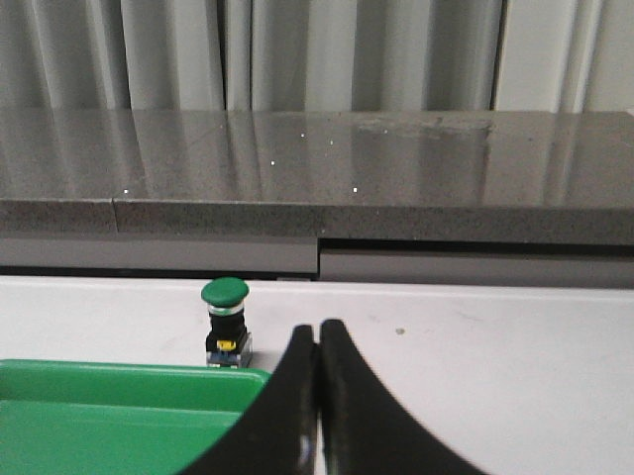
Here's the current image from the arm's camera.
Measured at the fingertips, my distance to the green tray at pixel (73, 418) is 334 mm.
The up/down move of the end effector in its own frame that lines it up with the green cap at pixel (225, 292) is 116 mm down.
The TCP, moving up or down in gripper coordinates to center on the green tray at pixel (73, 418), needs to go 195 mm down.
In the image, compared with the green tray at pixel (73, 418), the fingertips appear higher.
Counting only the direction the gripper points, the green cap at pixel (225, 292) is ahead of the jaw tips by 250 mm.
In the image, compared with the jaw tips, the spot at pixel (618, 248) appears higher.
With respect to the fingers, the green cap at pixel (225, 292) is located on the left.
